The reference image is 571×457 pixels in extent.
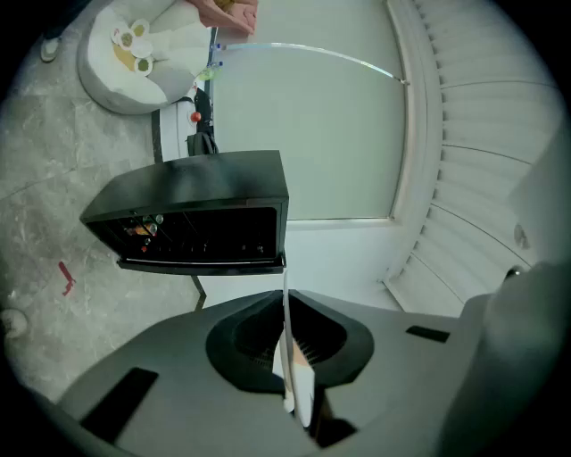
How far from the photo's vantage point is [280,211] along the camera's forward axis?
1.192 ft

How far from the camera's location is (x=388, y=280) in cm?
162.6

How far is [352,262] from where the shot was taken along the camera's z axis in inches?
58.45

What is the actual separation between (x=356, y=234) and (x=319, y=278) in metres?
0.674

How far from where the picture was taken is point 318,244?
1.307 meters

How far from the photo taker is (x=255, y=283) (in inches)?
58.65

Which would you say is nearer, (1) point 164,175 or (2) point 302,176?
(1) point 164,175

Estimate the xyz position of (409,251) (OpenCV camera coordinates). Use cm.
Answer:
(168.2, 33.5, 142.2)

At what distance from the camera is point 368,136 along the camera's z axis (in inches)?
40.73

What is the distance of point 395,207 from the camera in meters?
1.395

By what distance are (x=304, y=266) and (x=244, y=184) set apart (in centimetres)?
124.5

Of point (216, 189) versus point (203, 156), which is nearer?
point (216, 189)

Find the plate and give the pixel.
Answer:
[290, 357]

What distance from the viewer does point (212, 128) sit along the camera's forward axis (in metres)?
0.939

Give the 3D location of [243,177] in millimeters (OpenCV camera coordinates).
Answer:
(-127, -148, 382)

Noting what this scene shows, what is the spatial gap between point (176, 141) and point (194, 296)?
5.546 feet

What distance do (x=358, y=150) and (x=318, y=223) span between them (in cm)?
82.1

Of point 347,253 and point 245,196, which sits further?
point 347,253
